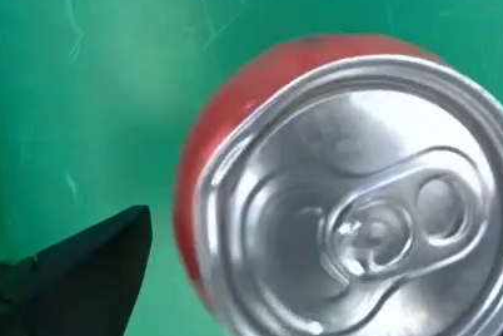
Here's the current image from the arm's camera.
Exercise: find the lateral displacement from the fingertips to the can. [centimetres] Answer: 0.7 cm to the right
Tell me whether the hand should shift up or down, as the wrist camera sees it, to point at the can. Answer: up
